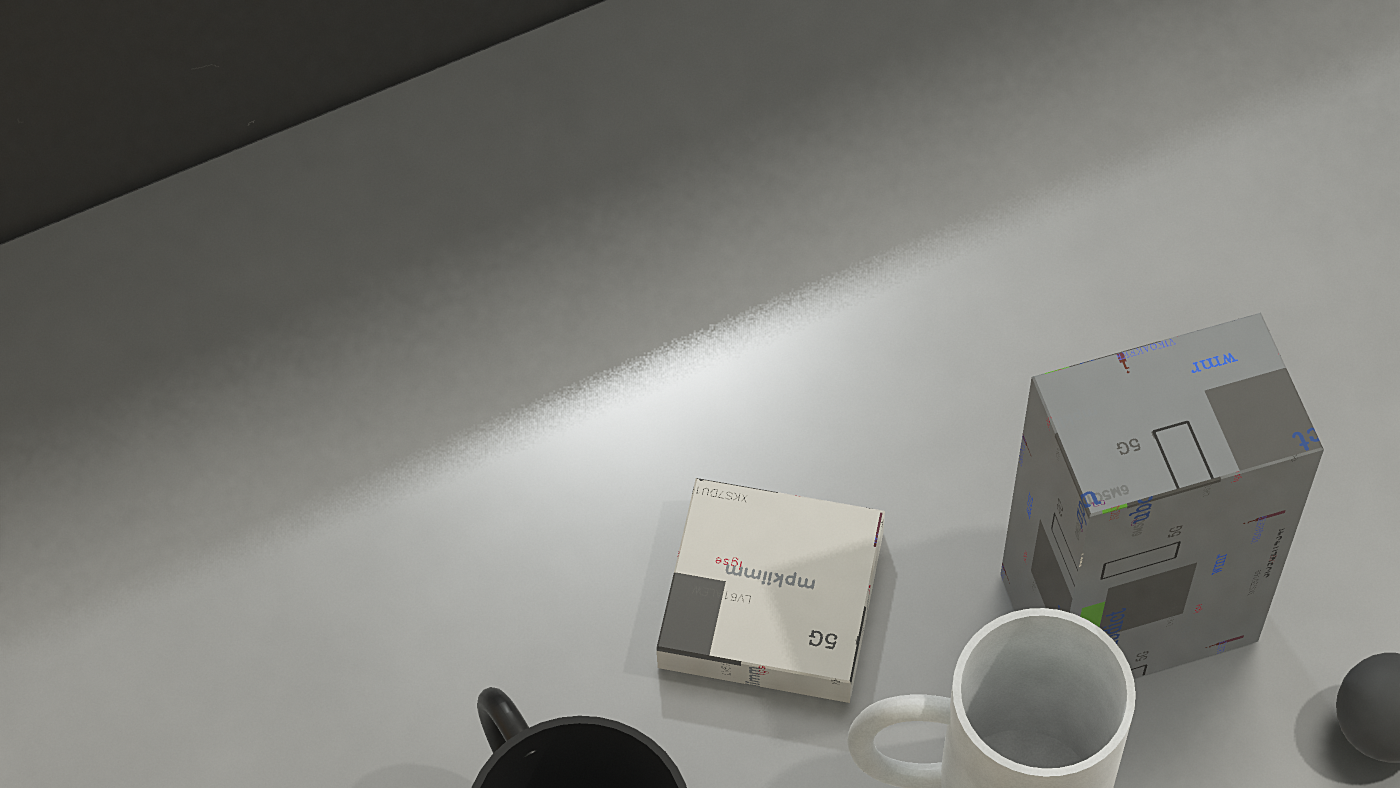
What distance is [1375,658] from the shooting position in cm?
120.3

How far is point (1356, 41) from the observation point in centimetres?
138.6

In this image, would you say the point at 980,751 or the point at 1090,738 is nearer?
the point at 980,751

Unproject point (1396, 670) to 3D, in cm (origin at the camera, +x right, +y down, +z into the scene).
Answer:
(26.9, 10.7, 119.3)

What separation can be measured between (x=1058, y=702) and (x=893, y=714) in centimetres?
9.1

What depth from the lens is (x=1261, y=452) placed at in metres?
1.098

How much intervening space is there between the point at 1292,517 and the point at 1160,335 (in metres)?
0.186

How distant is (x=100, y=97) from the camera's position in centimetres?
130.2

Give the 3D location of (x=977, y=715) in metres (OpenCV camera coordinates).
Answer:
(0.108, 0.125, 1.196)

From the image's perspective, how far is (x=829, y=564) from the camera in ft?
4.074

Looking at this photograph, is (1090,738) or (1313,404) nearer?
(1090,738)

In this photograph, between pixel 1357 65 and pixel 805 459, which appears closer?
pixel 805 459

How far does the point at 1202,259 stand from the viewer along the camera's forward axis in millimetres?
1332

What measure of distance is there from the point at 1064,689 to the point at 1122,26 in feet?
1.163

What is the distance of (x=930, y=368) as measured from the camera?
1309 millimetres

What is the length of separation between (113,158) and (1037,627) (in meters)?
0.470

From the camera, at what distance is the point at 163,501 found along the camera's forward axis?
1284 millimetres
